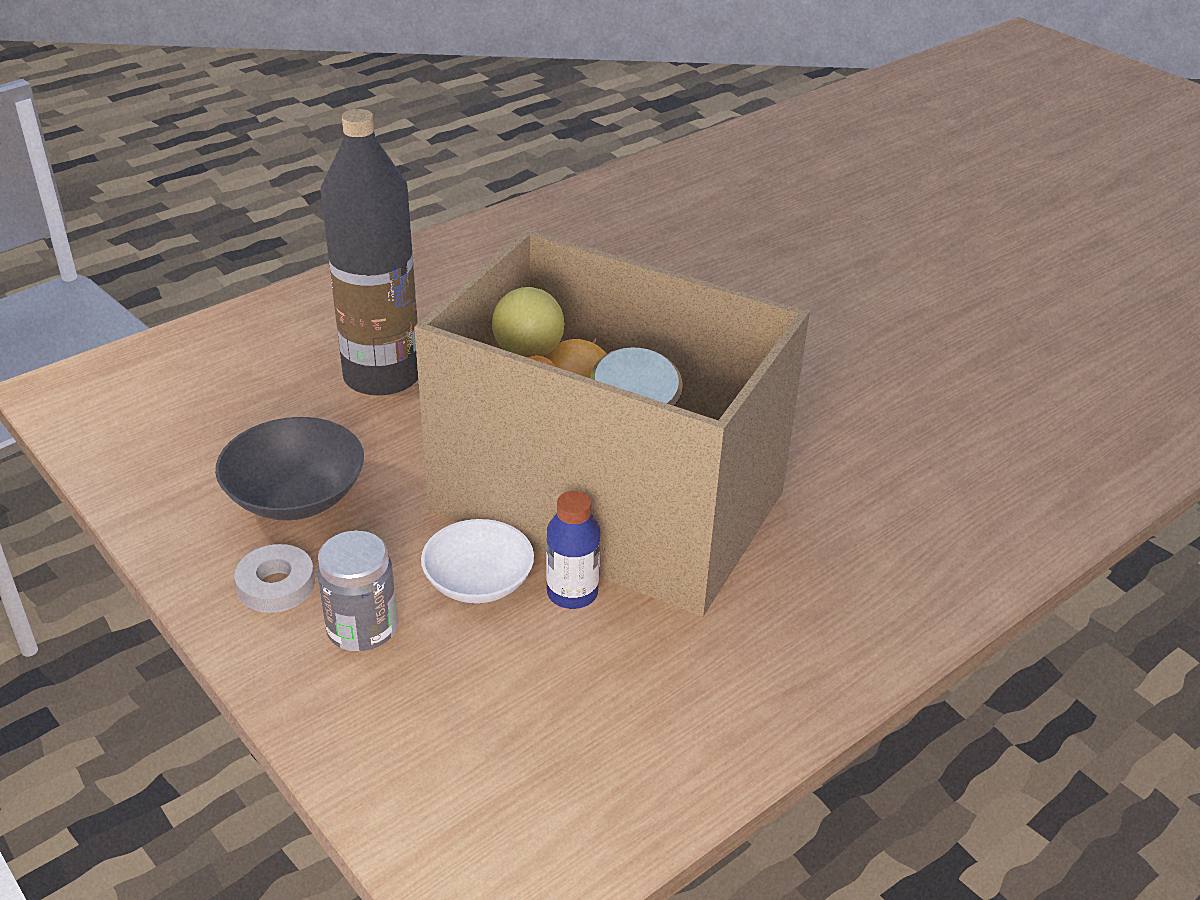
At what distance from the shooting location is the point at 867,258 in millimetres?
1713

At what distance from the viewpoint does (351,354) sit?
143.0cm

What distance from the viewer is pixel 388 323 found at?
1401 mm

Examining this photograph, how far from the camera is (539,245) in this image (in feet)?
4.278

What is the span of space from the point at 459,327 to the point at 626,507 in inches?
9.23

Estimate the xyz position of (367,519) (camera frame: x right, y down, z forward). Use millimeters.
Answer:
(-230, 69, 1298)

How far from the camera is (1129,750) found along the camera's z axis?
7.480 feet

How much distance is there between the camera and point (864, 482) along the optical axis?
4.468ft

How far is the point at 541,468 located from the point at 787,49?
3.654m

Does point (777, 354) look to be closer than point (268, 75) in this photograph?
Yes

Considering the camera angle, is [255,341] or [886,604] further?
[255,341]

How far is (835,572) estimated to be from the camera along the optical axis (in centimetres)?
125.7

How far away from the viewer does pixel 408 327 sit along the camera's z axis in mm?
1424

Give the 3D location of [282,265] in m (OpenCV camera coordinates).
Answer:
(-0.832, -0.483, 3.442)

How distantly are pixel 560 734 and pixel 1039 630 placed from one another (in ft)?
5.409

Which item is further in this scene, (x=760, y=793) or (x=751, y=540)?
(x=751, y=540)

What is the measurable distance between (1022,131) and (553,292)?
1.035 meters

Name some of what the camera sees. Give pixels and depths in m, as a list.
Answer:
- jar (357, 591): 1.113 m
